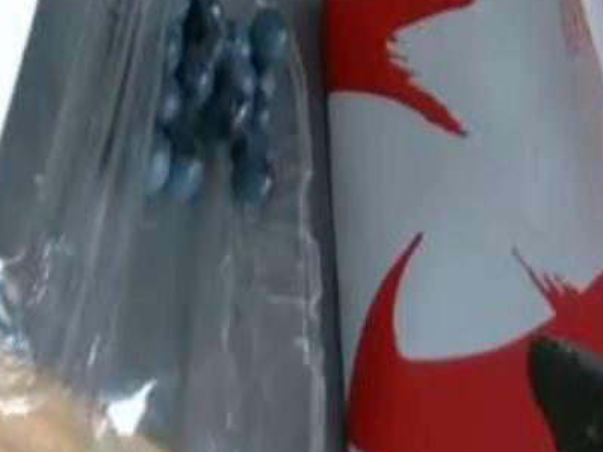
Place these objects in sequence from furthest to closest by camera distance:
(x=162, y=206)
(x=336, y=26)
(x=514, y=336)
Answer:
1. (x=336, y=26)
2. (x=514, y=336)
3. (x=162, y=206)

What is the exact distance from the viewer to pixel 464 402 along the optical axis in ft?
1.258

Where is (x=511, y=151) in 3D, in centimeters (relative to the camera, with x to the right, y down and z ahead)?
(10.4, -2.7, 40.8)

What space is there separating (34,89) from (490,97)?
27.3 centimetres

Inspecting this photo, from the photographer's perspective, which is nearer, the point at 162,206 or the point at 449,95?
the point at 162,206

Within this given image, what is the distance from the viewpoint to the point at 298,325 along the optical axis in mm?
377

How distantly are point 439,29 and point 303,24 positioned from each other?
80mm

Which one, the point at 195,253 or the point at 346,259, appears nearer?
the point at 195,253

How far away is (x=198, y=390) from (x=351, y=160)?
0.210 meters

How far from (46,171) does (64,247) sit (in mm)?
18

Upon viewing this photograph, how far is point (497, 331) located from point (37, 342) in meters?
0.251

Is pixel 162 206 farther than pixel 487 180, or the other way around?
pixel 487 180

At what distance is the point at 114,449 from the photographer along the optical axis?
0.227 meters

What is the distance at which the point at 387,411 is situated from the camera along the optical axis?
0.399m

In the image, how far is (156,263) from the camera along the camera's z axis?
0.269m

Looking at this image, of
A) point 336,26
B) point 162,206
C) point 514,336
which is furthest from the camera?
point 336,26

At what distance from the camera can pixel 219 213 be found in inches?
12.66

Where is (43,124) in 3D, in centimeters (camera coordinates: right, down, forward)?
(-8.0, -2.4, 22.2)

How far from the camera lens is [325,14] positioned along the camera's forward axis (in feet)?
1.699

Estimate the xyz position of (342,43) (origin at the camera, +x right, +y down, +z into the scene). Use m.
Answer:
(0.024, -0.087, 0.499)

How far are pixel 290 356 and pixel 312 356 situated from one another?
0.99 inches

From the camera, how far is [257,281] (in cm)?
34.5

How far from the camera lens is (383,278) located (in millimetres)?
424
